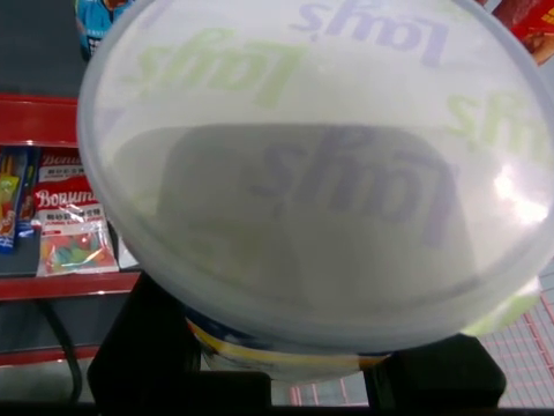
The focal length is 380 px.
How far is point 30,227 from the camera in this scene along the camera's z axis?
60.8 centimetres

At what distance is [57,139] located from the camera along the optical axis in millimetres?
297

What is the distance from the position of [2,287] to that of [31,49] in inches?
17.96

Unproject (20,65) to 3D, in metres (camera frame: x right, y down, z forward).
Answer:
(-0.204, -0.113, 0.282)

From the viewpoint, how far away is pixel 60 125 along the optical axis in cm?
29.1

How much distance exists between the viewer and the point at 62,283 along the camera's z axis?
610 mm

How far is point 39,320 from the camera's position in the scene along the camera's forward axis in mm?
894

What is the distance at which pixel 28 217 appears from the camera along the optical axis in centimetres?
61.0

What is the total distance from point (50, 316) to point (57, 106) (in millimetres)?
814

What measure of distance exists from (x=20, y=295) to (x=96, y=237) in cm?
15.6

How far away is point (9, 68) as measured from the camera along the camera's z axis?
27.7cm

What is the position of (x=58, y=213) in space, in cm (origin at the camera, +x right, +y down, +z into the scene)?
(-37.2, 0.9, 61.1)

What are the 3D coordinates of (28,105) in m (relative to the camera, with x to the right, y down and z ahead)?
(-0.192, -0.079, 0.275)

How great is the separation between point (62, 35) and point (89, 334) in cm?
81.8

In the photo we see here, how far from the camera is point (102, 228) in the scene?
633mm

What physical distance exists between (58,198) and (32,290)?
16.0cm

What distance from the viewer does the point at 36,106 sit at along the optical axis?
278 millimetres
